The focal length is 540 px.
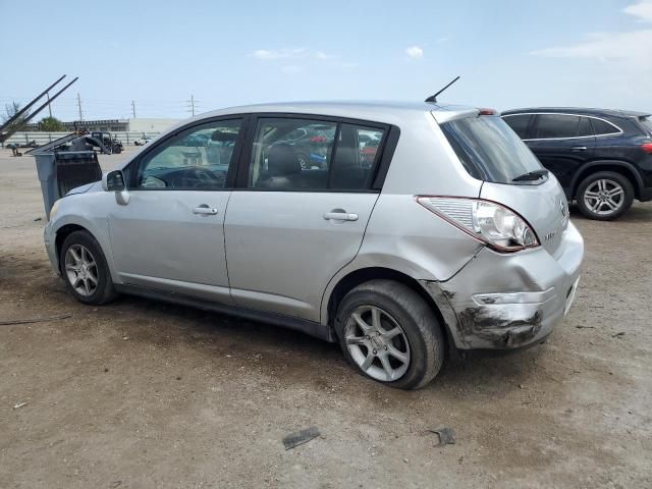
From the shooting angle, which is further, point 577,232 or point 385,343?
point 577,232

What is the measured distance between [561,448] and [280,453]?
1388 mm

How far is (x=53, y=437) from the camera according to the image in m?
2.83

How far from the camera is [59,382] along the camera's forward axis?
3422 millimetres

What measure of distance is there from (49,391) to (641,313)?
444 cm

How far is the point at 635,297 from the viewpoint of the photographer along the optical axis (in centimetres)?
482

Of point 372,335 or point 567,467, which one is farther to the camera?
point 372,335

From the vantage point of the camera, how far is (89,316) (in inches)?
179

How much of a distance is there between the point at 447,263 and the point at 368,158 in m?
0.80

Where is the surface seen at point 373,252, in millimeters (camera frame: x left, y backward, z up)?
(-268, -3059, -43)

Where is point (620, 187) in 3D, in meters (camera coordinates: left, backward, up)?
(-4.54, -8.33, 0.87)

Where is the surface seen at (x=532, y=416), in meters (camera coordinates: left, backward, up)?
(-1.13, -2.97, -0.94)

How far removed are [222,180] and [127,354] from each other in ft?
4.58

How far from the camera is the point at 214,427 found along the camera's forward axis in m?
2.89

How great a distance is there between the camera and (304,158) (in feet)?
11.3

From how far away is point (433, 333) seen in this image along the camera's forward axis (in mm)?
3053

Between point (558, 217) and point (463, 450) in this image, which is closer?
point (463, 450)

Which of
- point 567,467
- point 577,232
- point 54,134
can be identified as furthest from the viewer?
point 54,134

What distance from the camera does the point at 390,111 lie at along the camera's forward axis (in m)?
3.24

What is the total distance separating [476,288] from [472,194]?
0.50 m

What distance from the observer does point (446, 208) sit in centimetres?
289

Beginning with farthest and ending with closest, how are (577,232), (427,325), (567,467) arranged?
(577,232) → (427,325) → (567,467)

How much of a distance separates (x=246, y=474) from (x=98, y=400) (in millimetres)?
1181
